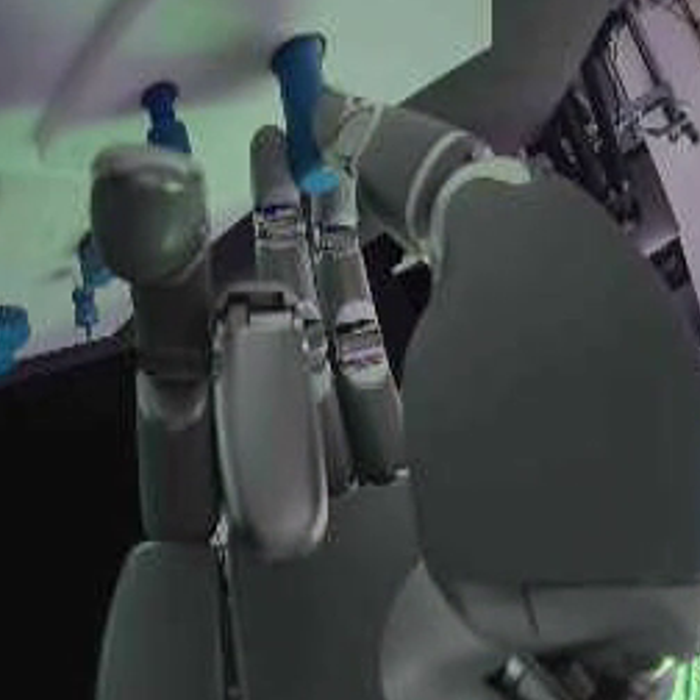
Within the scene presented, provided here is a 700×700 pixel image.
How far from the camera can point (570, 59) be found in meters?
0.26

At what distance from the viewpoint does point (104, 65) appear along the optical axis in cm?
8.2

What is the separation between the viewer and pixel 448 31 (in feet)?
0.50

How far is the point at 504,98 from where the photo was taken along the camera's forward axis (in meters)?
0.28

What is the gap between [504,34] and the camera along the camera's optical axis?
0.581ft

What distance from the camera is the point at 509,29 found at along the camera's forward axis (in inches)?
6.85

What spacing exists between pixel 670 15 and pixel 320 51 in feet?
9.98

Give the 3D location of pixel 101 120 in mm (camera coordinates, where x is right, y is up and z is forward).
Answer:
(-84, 54, 100)

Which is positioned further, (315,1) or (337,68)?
(337,68)

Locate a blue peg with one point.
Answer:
(309, 123)

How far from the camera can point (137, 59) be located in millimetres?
86

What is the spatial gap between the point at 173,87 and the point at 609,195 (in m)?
0.59

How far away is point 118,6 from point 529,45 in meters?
0.25

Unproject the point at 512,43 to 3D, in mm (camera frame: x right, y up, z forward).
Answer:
(102, 158, 191)

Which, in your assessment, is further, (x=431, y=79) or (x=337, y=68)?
(x=431, y=79)

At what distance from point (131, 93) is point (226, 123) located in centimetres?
4.8

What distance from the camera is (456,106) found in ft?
0.85
